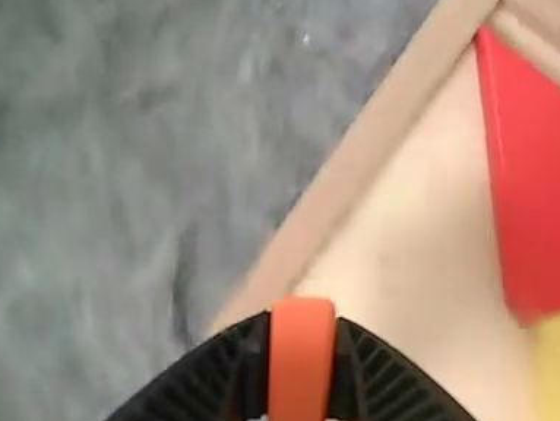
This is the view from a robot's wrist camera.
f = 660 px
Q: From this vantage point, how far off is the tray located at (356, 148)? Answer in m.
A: 0.156 m
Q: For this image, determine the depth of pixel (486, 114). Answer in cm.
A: 15.6 cm
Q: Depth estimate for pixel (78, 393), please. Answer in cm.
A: 17.7 cm
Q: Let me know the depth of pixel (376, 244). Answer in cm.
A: 16.4 cm
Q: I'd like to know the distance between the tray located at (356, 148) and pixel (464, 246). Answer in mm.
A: 37 mm
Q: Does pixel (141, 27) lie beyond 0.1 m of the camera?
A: yes
